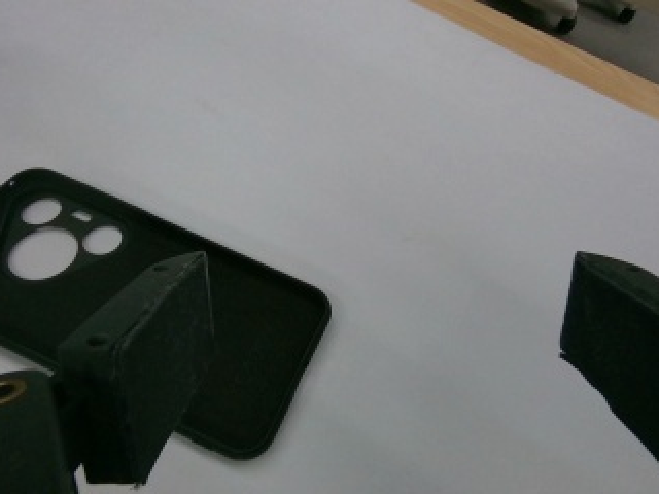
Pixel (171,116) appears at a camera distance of 27.3 centimetres.
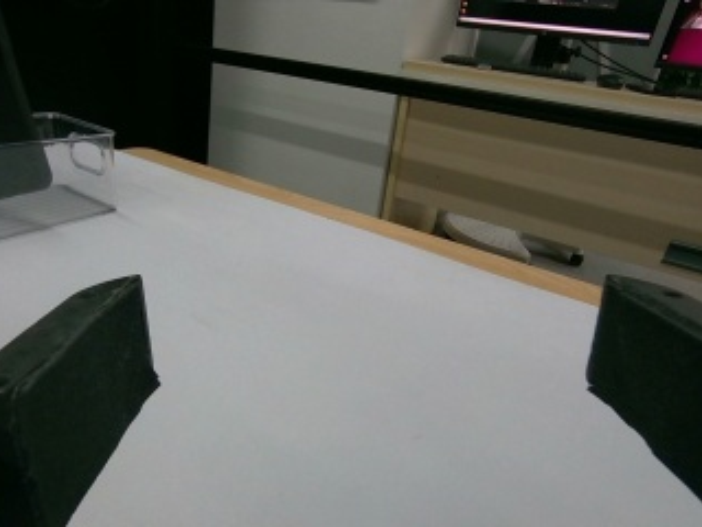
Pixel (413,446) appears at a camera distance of 23.1 centimetres.
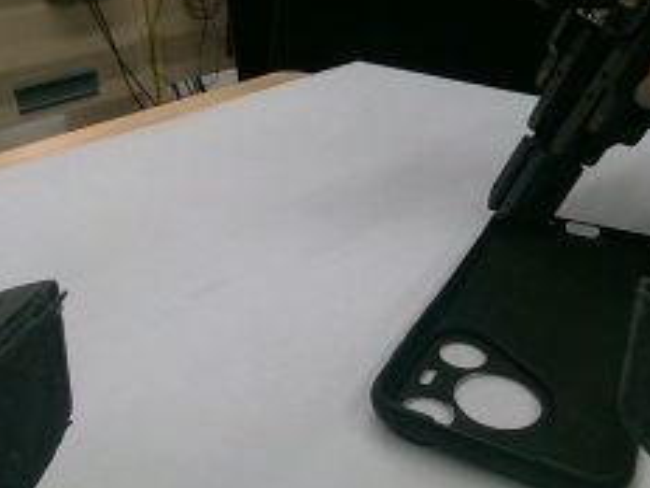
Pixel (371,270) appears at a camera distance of 28.6 centimetres.
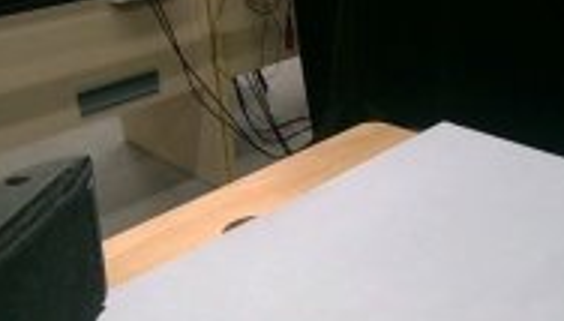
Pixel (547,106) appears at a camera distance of 124.2 centimetres.
